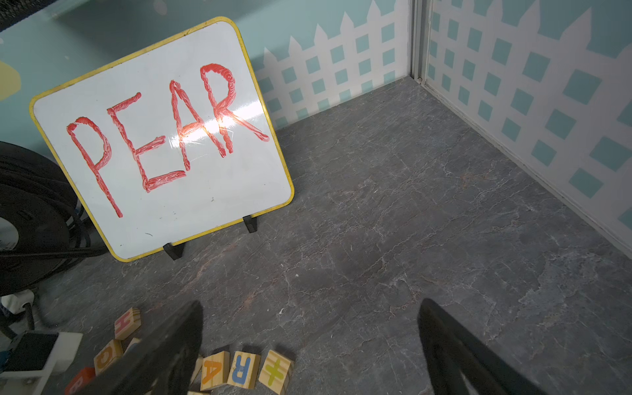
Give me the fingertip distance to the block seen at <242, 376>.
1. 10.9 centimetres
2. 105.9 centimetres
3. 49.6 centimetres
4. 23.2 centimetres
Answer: 4.
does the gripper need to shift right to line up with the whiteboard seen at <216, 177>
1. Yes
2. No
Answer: 2.
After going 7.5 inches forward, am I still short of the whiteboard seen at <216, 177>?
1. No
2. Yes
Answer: 2.
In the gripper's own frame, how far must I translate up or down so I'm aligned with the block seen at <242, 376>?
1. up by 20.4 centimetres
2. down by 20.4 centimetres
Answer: 2.
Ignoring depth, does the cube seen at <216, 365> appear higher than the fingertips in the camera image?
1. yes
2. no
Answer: 2.
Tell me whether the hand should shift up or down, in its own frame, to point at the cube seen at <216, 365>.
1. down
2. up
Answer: 1.
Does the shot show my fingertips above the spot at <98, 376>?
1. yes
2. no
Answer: 1.
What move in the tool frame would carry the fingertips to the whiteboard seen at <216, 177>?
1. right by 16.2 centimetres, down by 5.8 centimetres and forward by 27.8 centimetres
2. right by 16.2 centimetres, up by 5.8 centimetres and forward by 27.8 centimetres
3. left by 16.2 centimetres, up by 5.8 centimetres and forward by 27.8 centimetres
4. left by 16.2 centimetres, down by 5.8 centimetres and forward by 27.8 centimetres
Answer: 4.
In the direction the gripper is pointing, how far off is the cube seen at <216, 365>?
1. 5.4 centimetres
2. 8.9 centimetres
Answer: 2.
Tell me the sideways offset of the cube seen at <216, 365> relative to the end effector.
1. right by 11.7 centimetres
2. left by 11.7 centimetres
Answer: 2.
